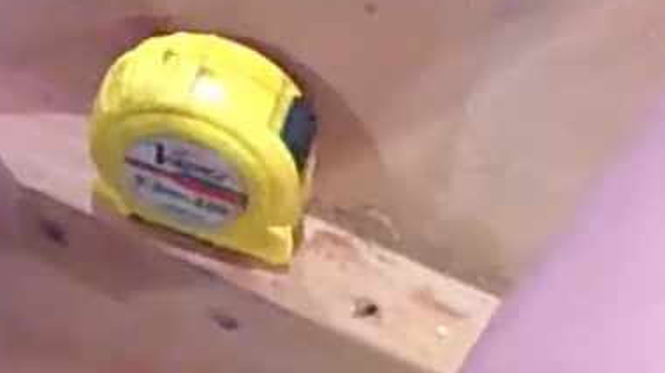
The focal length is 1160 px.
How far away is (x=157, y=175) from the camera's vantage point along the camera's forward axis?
39.4 centimetres

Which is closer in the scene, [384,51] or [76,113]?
[384,51]

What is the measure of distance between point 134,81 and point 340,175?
91 mm

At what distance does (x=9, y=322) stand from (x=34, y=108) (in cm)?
20.6

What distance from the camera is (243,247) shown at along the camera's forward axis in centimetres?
41.9

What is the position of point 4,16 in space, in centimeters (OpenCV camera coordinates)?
(-13.0, -6.7, 44.9)

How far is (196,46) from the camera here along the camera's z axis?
1.255 feet

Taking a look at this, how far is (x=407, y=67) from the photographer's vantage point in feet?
1.292

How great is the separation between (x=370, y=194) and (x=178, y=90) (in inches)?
3.72

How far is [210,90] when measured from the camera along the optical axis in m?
0.374

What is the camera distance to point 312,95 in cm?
40.1

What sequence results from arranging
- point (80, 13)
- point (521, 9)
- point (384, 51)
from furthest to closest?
point (80, 13), point (384, 51), point (521, 9)

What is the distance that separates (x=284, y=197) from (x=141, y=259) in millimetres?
71

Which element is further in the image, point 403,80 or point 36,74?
point 36,74

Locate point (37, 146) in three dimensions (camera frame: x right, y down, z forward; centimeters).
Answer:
(-11.4, -1.5, 44.3)

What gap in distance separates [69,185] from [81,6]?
0.069 metres

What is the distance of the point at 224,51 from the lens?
383mm

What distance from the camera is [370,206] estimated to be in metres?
0.437

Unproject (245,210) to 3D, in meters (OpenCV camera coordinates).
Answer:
(-0.030, 0.008, 0.398)

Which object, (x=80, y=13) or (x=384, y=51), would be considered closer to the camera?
(x=384, y=51)

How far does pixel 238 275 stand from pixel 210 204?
0.034 metres

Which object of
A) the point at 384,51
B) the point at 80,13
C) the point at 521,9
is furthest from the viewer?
the point at 80,13

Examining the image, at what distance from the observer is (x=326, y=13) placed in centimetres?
39.8
